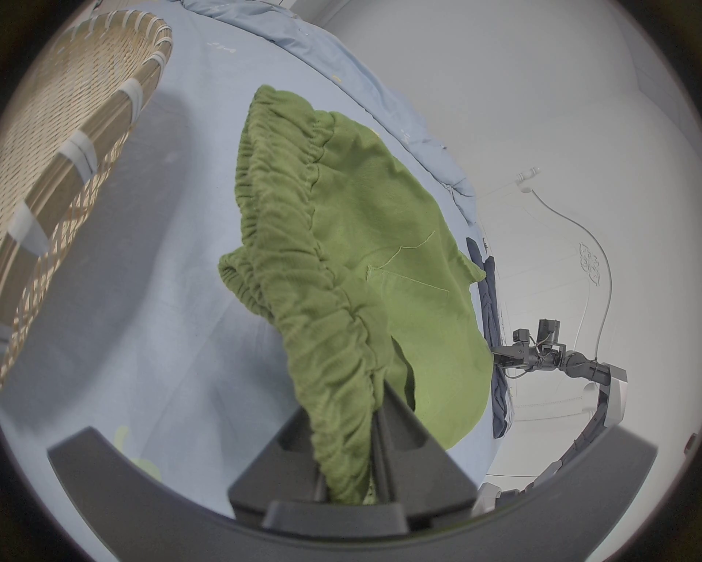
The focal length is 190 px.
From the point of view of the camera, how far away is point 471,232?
2.663 feet

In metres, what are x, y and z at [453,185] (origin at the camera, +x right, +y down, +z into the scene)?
(0.444, -0.414, 0.705)

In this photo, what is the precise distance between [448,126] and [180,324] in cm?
182.5

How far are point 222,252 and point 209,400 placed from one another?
0.083 metres

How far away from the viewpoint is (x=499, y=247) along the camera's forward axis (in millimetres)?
946

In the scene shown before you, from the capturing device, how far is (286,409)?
0.098 m

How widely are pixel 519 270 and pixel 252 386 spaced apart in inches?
47.88

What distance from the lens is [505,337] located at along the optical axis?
76.7 cm

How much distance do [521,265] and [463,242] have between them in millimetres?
591

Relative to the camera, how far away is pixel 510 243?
2.924 feet

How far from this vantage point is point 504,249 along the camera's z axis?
3.008ft

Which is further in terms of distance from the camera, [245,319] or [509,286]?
[509,286]

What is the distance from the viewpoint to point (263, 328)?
0.345 ft

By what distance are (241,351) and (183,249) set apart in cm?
6.6

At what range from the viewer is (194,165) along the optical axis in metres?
0.093

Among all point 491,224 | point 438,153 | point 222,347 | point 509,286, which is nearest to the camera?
point 222,347

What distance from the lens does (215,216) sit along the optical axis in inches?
3.92

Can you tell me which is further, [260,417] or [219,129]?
[219,129]

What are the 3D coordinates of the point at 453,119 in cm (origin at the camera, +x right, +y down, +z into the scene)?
(79.1, -123.8, 105.6)

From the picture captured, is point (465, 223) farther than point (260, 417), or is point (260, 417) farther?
point (465, 223)

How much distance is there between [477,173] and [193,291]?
5.842 feet

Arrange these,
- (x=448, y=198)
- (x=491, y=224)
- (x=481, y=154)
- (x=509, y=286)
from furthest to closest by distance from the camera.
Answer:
(x=481, y=154) → (x=491, y=224) → (x=509, y=286) → (x=448, y=198)

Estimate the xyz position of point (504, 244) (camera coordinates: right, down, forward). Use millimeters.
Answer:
(915, -219, 923)
